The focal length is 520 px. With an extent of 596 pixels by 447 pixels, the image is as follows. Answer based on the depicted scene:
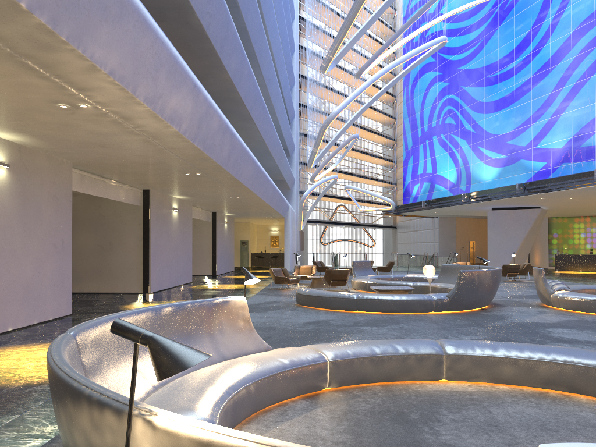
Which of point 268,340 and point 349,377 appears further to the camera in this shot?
point 268,340

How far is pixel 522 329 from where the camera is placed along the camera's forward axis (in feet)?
31.3

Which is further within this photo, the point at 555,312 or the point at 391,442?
the point at 555,312

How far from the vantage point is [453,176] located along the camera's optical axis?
1375 inches

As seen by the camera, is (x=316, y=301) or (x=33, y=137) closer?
(x=33, y=137)

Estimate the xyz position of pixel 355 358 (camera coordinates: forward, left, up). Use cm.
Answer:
(548, -61, -124)

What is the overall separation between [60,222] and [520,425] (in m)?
9.92

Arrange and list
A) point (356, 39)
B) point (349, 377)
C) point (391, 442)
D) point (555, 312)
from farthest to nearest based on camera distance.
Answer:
point (356, 39) → point (555, 312) → point (349, 377) → point (391, 442)

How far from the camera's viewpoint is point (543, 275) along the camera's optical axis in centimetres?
1289

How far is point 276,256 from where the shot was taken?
39.0 m

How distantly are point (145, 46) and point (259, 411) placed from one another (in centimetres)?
450

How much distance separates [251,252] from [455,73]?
19932 millimetres

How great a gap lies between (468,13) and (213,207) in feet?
70.9

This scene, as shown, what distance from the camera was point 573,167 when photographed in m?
24.7

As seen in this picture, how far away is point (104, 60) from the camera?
5591mm

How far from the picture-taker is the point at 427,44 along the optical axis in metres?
26.4

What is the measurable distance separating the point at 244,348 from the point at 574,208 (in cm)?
3286

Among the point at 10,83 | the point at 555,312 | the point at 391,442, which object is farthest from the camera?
the point at 555,312

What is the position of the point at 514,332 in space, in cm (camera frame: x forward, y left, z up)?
(921, -387, -162)

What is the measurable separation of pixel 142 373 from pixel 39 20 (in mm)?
3107

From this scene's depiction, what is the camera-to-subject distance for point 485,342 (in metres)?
5.90

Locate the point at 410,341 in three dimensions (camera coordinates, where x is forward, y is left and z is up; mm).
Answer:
(5973, -1304, -1161)

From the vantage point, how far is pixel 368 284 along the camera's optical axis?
17.1 meters
